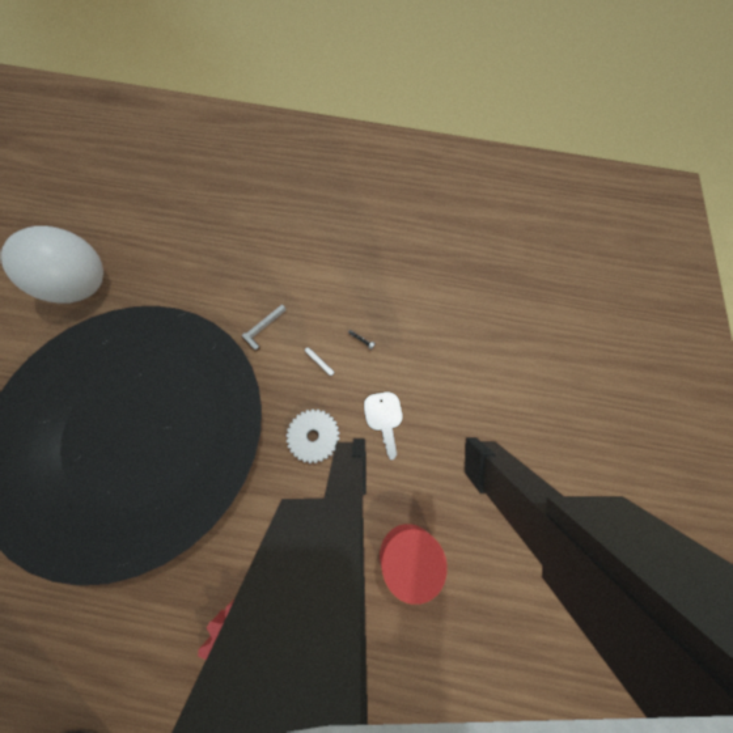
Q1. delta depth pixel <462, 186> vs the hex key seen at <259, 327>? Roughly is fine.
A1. 6 centimetres

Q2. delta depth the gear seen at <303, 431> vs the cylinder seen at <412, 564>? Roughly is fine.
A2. 4 centimetres

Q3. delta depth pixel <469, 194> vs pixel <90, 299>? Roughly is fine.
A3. 5 centimetres

